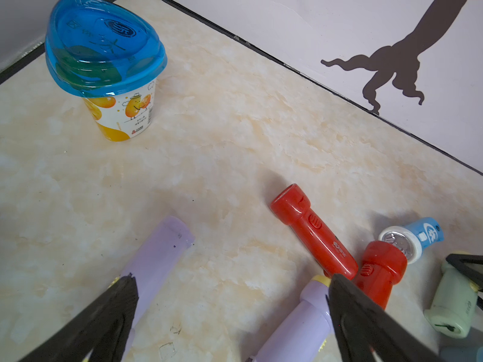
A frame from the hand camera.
The gripper backs away from the red flashlight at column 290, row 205 by moving to the left.
Decreasing the gripper's distance from the blue-lidded jar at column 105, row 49 requires a lateral move to the left.
The blue-lidded jar is the target; the vertical direction the red flashlight needs to travel in the image is up.
